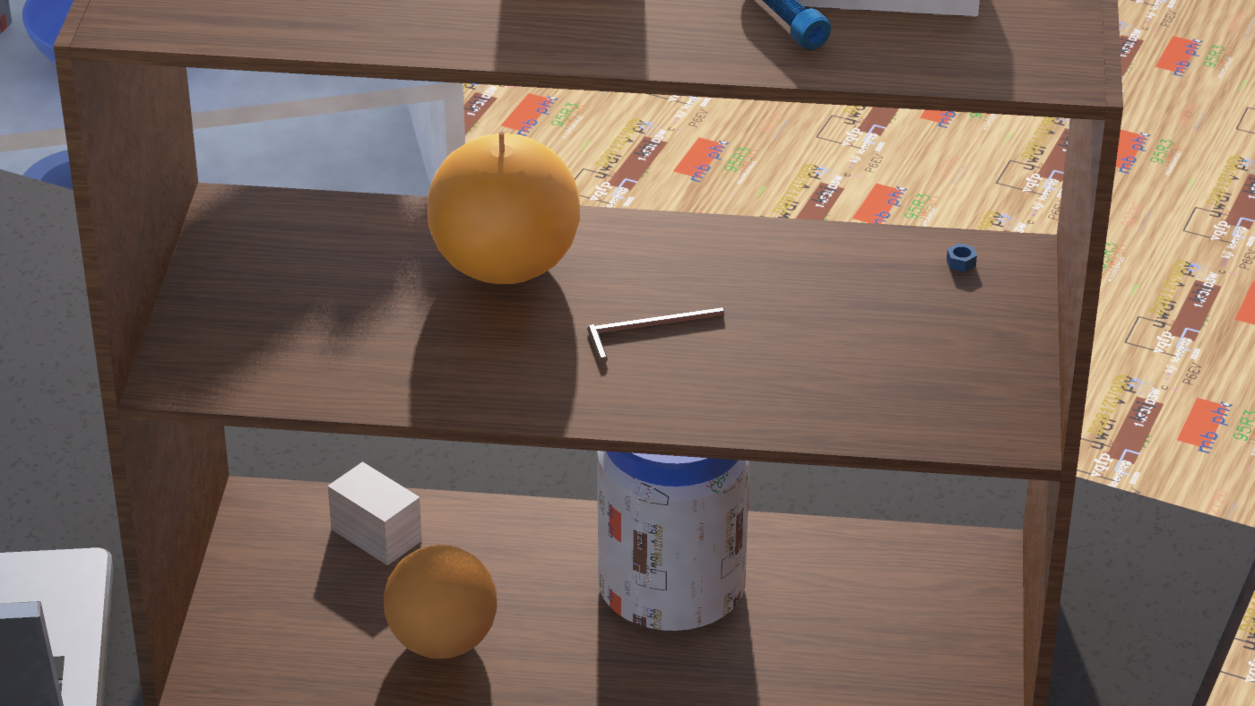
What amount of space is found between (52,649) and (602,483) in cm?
28.9

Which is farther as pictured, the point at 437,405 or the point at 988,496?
the point at 988,496

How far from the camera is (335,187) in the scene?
2705 millimetres

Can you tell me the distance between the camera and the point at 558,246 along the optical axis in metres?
1.417

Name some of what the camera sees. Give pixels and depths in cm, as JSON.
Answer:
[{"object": "jar", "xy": [671, 538], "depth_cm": 148.8}, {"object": "block", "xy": [375, 513], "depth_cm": 155.9}]

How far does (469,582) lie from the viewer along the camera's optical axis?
58.67 inches

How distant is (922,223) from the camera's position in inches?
129.95

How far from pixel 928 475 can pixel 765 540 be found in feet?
0.357

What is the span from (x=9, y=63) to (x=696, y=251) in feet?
4.001

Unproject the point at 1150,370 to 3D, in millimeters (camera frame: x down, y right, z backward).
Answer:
(18, 536, -3104)

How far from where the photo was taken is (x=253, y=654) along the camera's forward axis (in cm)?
152.2

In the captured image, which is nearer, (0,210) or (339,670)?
(339,670)

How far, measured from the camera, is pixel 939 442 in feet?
4.441

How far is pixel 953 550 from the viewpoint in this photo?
1.584 m

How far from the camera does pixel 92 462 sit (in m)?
1.646

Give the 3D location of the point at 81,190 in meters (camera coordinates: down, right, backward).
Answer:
(-0.070, -0.234, -1.294)

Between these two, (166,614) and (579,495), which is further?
(579,495)

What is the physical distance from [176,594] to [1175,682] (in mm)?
503
